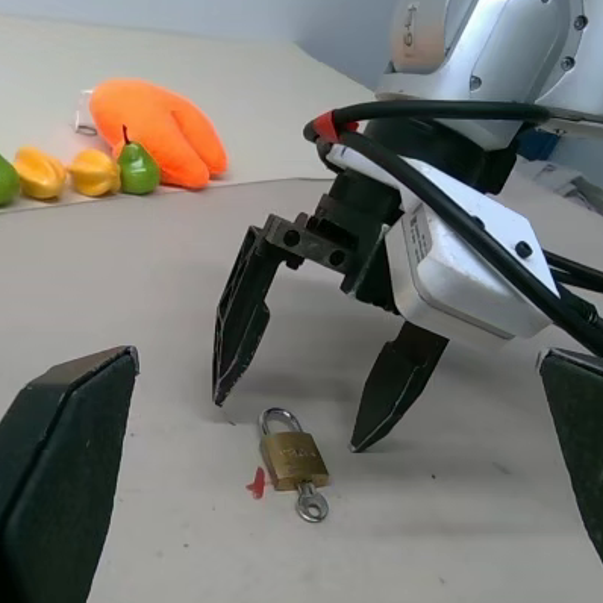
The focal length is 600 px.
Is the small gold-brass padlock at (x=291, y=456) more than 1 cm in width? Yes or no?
Yes
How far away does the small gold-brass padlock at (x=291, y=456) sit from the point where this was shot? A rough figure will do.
25 cm
